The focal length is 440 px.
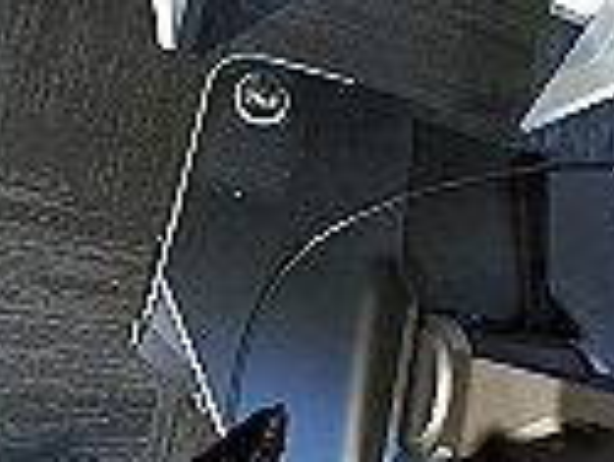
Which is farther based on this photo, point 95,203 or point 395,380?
point 95,203

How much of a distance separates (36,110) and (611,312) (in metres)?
0.834

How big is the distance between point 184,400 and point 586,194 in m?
0.662

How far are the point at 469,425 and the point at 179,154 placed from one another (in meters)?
0.572

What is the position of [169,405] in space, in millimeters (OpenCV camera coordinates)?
(-214, 274, 700)

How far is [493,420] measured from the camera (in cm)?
30.7

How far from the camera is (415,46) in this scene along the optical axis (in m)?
0.814

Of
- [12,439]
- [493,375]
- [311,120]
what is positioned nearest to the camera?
[493,375]

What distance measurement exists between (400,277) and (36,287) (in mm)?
533

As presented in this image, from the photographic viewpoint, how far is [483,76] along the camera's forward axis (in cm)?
84.5

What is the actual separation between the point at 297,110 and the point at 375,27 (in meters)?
0.435

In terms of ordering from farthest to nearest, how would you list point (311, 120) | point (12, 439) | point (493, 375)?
point (12, 439) → point (311, 120) → point (493, 375)

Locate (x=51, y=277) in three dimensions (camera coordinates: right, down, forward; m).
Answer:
(-0.371, 0.069, 0.671)

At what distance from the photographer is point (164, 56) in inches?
28.11

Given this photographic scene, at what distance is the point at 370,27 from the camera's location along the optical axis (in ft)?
2.608

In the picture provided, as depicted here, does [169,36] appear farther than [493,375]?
Yes

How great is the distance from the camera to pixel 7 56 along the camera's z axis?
2.189 feet

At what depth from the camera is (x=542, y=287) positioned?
19.88 inches

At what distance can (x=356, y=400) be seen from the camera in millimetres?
412

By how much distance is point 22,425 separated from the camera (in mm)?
658

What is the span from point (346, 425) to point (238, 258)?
18.6cm

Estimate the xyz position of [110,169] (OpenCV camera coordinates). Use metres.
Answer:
(-0.295, -0.092, 0.693)
